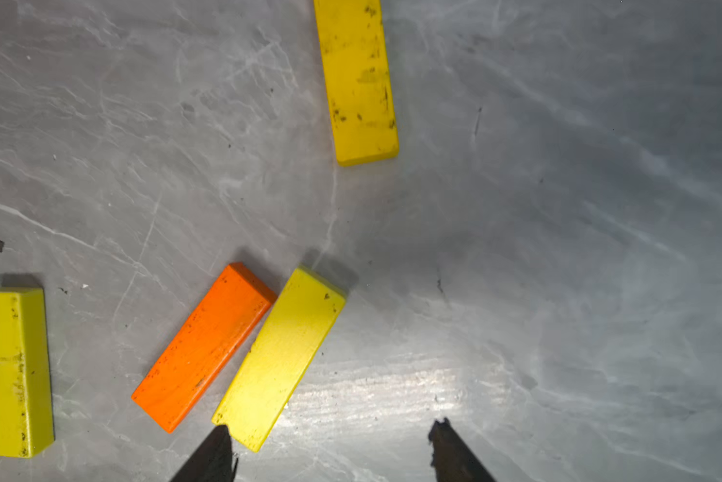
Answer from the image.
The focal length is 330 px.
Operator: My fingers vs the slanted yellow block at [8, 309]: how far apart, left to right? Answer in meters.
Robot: 0.180 m left.
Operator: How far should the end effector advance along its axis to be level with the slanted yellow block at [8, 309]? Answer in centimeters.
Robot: ~8.5 cm.
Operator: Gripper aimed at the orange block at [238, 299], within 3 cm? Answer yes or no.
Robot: No.
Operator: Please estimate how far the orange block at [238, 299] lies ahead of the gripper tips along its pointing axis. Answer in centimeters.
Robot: ~7.7 cm.
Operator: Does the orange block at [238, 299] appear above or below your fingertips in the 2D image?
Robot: Above.
